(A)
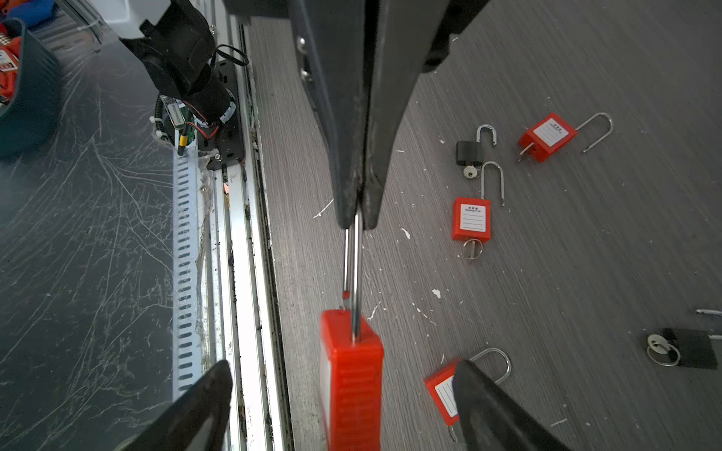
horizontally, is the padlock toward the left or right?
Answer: right
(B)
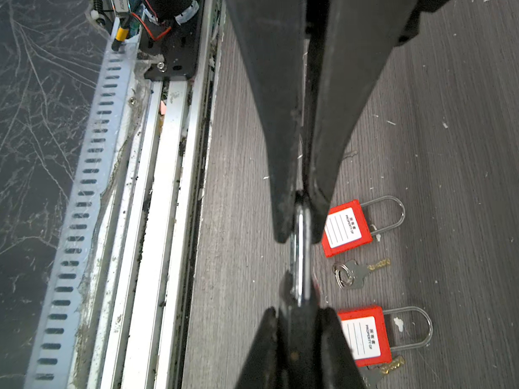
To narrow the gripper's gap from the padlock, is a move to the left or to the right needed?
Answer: right
